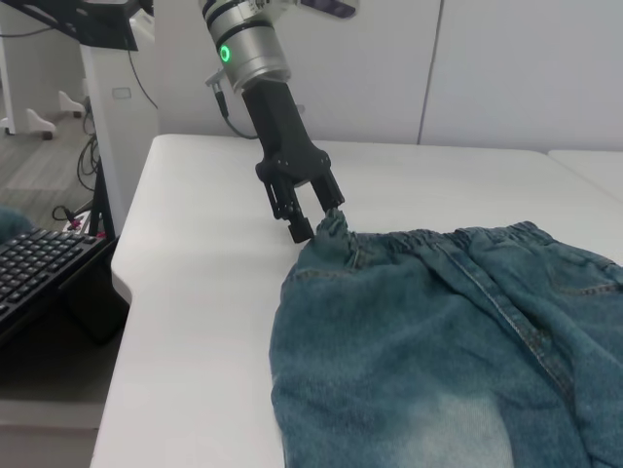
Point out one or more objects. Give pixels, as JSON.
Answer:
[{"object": "black keyboard", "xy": [39, 268]}]

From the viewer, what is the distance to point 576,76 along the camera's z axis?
867 mm

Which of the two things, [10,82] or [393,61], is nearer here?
[393,61]

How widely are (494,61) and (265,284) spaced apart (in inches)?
21.30

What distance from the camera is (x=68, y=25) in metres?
1.40

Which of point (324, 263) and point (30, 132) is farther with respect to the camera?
point (30, 132)

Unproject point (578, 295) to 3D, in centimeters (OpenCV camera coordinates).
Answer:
(22.1, 5.1, 50.3)

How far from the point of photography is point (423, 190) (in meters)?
0.72

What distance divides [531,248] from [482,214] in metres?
0.13

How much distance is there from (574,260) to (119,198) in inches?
53.51

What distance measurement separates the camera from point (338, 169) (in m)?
0.77

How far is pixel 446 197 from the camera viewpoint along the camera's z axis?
2.302ft

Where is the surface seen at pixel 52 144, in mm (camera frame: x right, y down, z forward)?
(-1208, -412, 2705)

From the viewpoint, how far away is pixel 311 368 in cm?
39.7

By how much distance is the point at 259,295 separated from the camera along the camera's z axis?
0.47 m

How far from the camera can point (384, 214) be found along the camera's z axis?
643mm

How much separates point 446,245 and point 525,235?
9.0 centimetres
